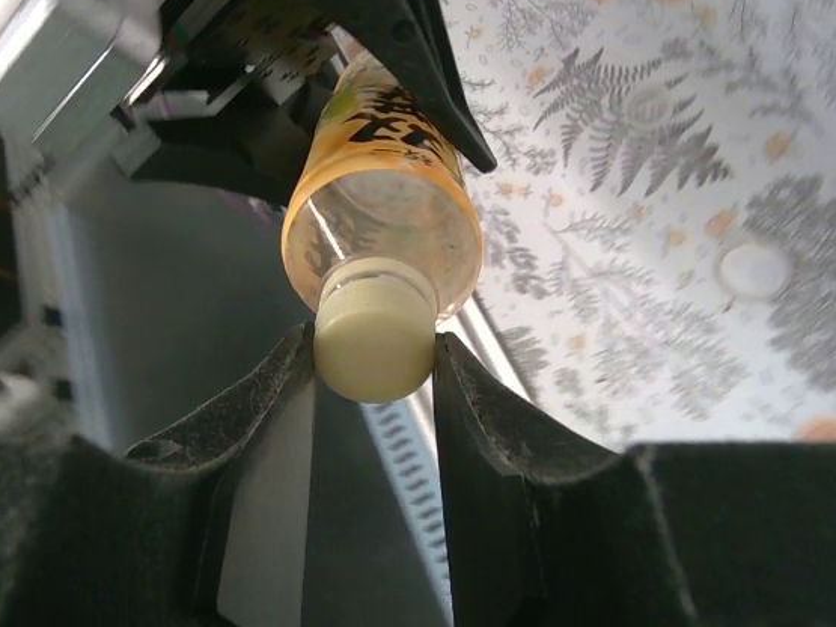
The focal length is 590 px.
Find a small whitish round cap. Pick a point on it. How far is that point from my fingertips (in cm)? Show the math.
Where the fingertips would meet: at (377, 339), depth ~ 14.9 cm
Small whitish round cap: at (375, 318), depth ~ 13.4 cm
Forward = object depth - fingertip depth = 13.4 - 14.9 = -1.5 cm
Right of the fingertips ~ 0.0 cm
Down from the fingertips ~ -0.7 cm
Straight-line distance = sqrt(forward**2 + right**2 + down**2) = sqrt((-1.5)**2 + 0.0**2 + (-0.7)**2) = 1.7 cm
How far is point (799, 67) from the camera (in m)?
0.374
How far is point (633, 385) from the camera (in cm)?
38.7
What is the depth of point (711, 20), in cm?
40.9
